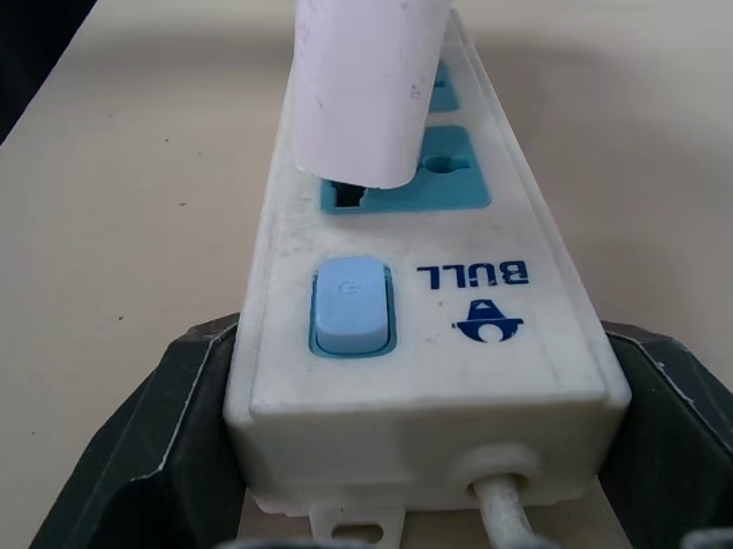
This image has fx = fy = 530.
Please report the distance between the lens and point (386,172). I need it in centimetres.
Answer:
~9.0 cm.
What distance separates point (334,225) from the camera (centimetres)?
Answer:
~9.4 cm.
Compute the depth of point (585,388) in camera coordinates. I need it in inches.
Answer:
~2.7 in.
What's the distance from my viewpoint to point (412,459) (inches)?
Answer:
~2.9 in.
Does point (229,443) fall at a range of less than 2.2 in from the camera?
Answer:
No.
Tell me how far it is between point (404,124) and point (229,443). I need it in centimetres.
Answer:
~5.5 cm.
